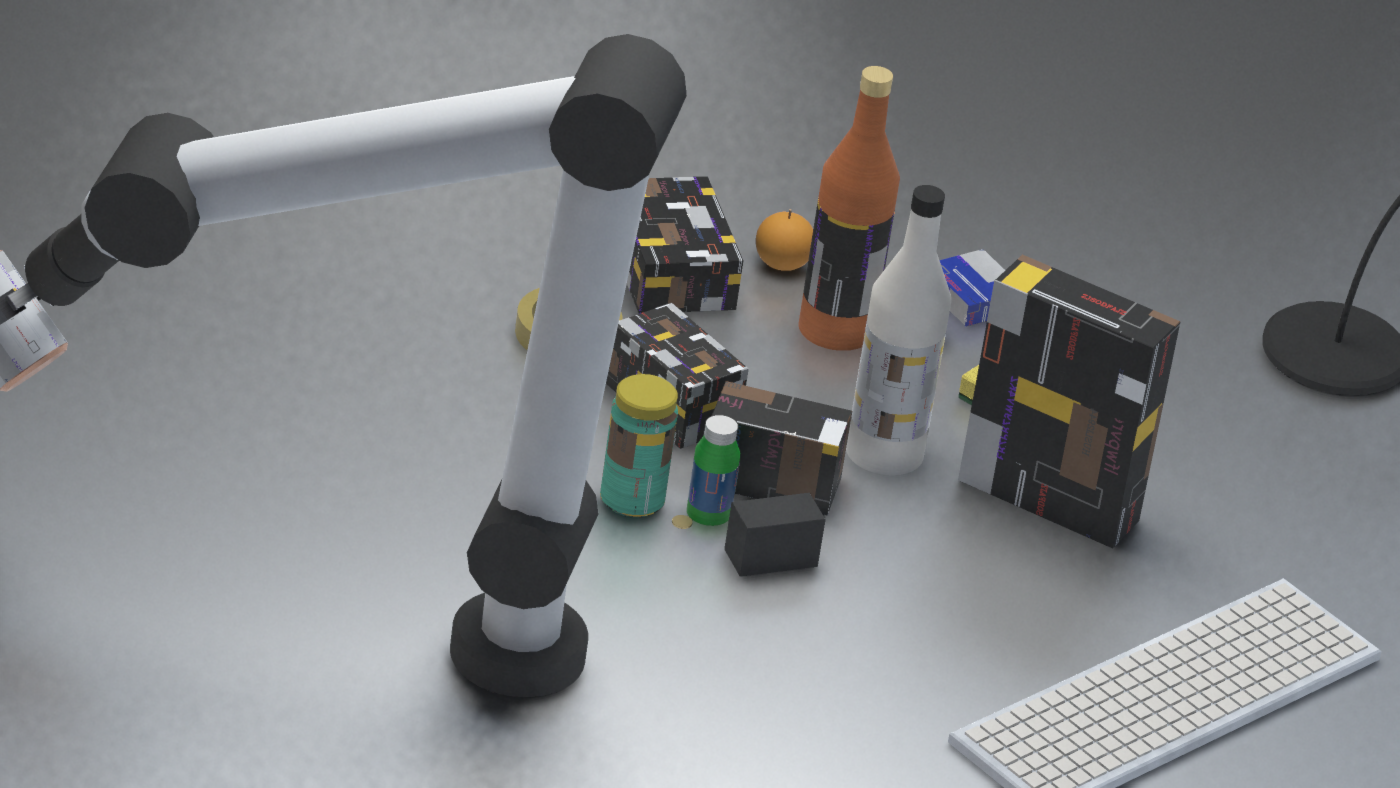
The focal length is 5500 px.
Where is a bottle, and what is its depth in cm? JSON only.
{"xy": [902, 348], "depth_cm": 520.1}
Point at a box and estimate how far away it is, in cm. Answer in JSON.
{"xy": [684, 249], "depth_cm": 545.1}
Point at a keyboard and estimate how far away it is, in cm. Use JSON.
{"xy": [1168, 694], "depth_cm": 503.2}
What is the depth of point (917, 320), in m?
5.18
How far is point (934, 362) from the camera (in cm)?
522.7
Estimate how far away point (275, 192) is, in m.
4.66
